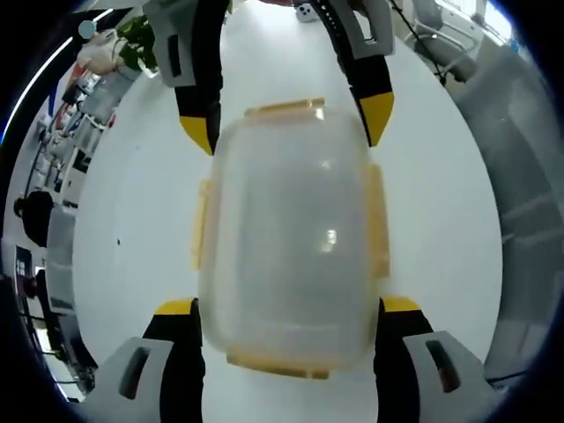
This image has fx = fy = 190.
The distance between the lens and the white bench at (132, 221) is 239 mm.
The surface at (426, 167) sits 154 mm from the camera.
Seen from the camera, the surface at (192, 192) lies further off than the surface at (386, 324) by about 147 mm.
